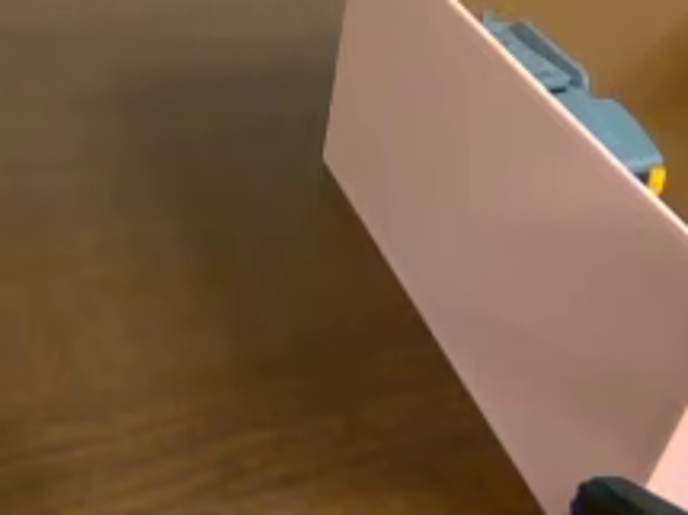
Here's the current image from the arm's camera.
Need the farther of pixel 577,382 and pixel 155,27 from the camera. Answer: pixel 155,27
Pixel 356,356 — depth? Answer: 13.3 inches
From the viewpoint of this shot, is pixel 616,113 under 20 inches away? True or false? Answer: true
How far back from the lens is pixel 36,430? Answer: 11.6 inches
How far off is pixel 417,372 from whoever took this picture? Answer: 13.2 inches
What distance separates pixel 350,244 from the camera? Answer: 14.9 inches
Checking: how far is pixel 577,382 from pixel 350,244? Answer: 4.5 inches
